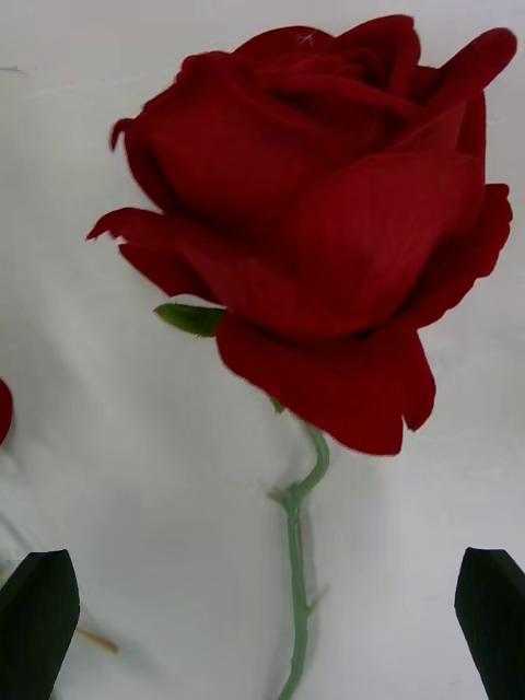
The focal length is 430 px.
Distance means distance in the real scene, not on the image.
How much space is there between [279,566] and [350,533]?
1.42 inches

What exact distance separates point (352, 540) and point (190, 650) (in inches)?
4.33

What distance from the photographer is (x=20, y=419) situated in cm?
16.8

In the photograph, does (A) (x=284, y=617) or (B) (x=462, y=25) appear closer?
(B) (x=462, y=25)

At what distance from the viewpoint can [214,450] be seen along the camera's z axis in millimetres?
165

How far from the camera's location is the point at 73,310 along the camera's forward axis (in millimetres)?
148

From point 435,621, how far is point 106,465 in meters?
0.16

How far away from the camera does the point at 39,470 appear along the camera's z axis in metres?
0.18

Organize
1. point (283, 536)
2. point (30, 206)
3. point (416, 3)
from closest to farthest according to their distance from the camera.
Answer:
1. point (416, 3)
2. point (30, 206)
3. point (283, 536)

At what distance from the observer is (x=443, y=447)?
0.511ft

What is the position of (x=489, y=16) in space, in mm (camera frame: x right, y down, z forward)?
(58, -84, 107)

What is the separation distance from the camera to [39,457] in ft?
0.57

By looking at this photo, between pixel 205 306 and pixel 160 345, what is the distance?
2.2cm

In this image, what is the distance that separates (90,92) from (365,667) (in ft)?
0.87

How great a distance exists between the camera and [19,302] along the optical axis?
149 mm

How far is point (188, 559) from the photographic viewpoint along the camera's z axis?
0.622 ft

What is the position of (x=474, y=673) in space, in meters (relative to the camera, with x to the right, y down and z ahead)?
(0.103, 0.153, 0.202)

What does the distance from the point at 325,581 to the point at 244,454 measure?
0.243 feet

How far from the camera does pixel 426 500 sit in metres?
0.17

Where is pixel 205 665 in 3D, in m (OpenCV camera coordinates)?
(-0.027, 0.162, 0.219)

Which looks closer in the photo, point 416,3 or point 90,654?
point 416,3

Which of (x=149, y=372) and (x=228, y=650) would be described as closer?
(x=149, y=372)

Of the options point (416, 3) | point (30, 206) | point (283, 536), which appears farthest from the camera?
point (283, 536)
